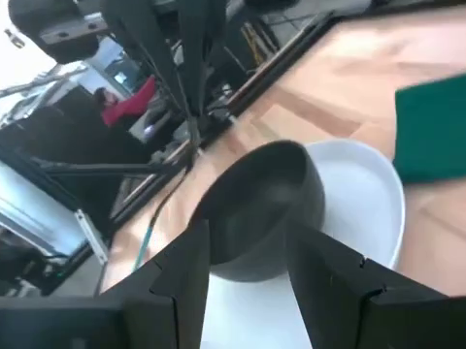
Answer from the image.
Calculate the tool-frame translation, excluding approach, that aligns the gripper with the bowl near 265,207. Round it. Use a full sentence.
The sideways and vertical offset from the gripper's axis to the bowl near 265,207 is 4 cm to the right and 11 cm down.
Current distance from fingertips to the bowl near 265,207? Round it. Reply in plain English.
Straight-line range from the fingertips to the bowl near 265,207: 26 cm.
